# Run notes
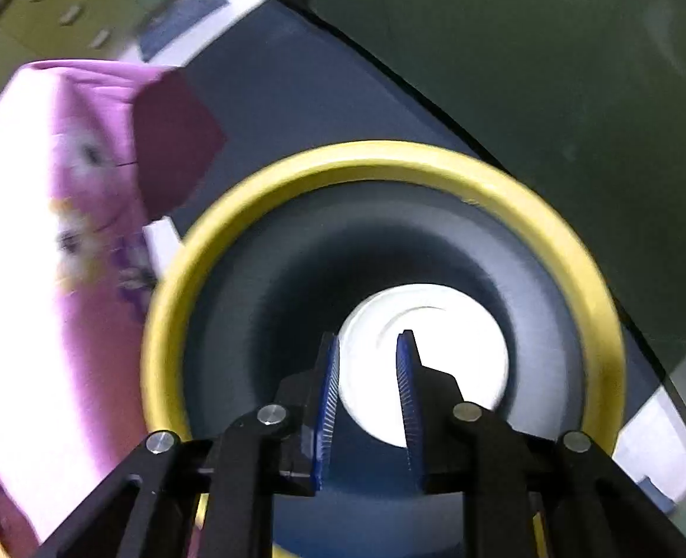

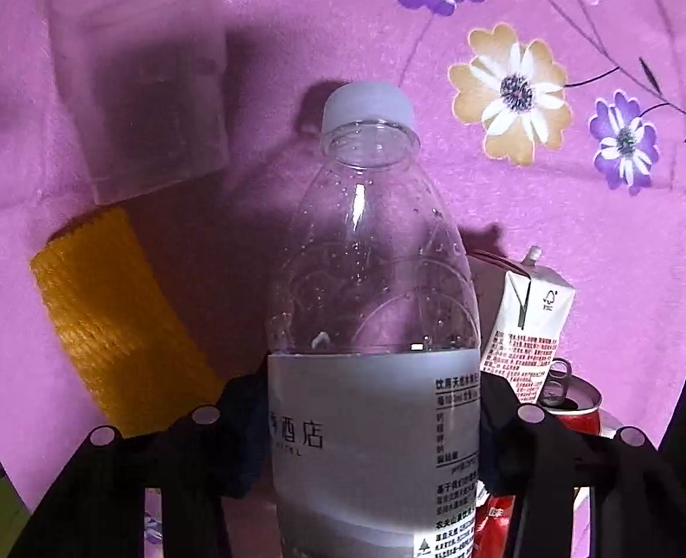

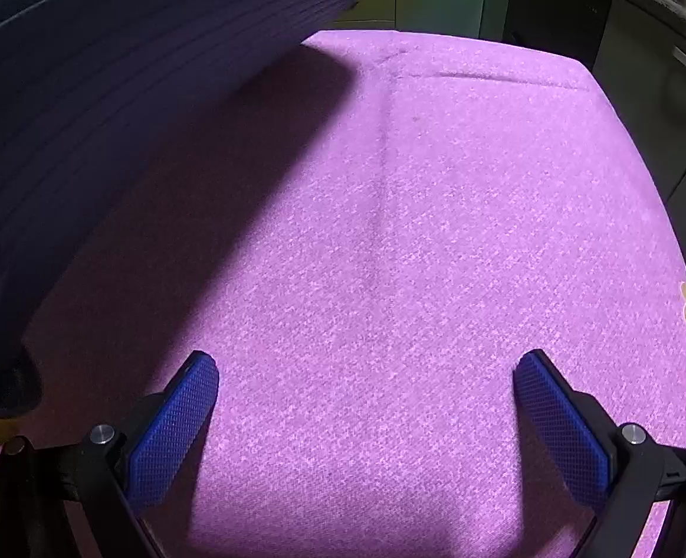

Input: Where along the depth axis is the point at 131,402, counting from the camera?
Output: I'd say 11.1 centimeters.
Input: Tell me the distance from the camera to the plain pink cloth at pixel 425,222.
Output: Looks like 14.2 centimeters.
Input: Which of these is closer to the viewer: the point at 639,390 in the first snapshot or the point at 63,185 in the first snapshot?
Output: Pretty sure it's the point at 63,185 in the first snapshot.
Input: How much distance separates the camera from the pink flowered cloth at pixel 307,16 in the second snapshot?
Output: Looks like 11.6 centimeters.
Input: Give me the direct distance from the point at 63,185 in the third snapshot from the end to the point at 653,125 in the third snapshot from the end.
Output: My estimate is 51.1 centimeters.
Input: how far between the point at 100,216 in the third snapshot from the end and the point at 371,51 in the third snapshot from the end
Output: I'd say 84.5 centimeters.
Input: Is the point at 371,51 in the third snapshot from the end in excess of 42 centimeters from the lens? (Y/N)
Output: Y.
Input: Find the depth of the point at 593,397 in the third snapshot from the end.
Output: The camera is 11.8 centimeters from the point at 593,397 in the third snapshot from the end.
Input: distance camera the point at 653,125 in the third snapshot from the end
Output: Around 24.7 centimeters.
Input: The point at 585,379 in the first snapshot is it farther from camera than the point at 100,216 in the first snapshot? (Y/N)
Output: N.
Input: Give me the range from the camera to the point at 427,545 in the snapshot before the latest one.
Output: 6.5 centimeters or so.
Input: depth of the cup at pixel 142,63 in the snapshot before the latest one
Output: I'd say 11.1 centimeters.
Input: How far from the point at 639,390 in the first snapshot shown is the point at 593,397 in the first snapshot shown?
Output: Close to 78.3 centimeters.
